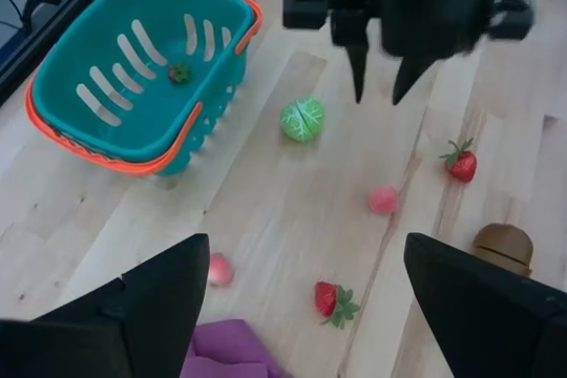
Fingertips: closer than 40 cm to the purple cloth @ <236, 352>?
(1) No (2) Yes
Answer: 2
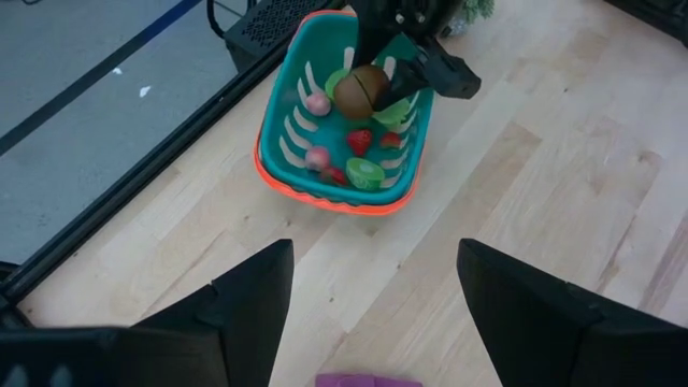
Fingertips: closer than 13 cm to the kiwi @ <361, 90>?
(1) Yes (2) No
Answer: 2
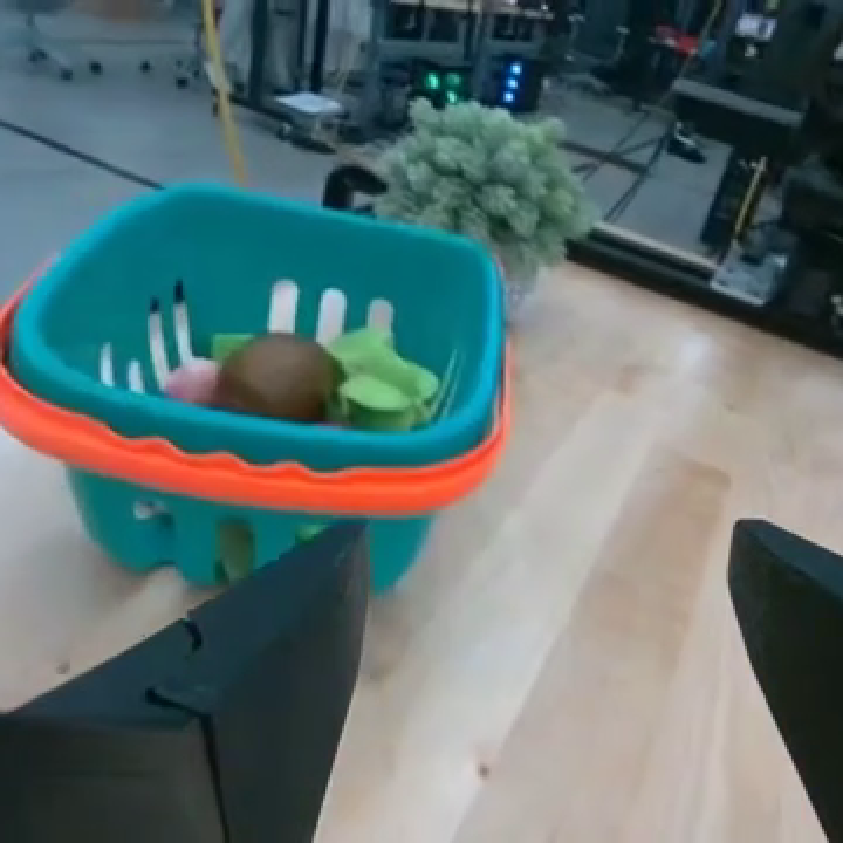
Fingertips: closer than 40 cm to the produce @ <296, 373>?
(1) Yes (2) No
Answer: 1
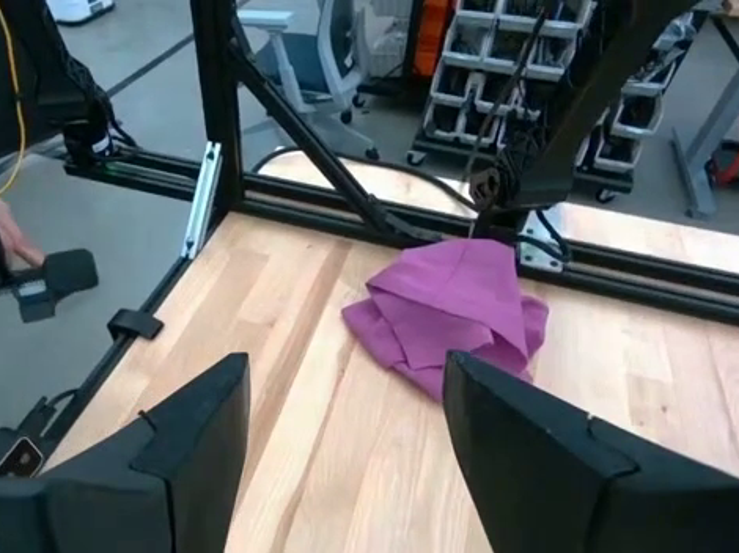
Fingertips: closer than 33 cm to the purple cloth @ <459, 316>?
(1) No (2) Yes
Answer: 1
